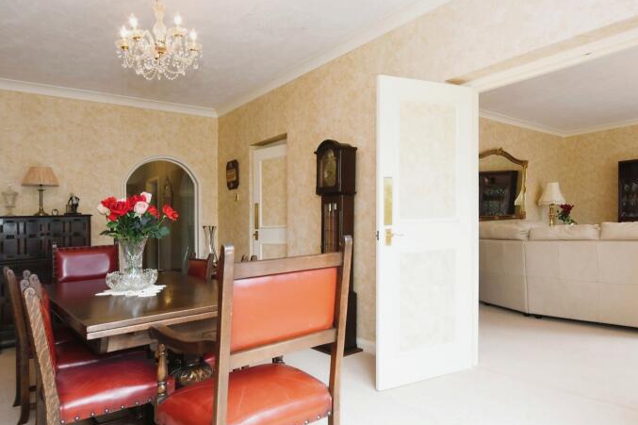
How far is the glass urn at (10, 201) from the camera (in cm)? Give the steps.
Edges: (8, 186), (13, 214)
Actual size ≈ 27.7 cm
Apparent size = √((13 − 8)² + (214 − 186)²) = 28 px
Focal length ≈ 400 px
Depth = focal length × actual size / apparent size = 400 × 27.7 / 28 = 395.7 cm
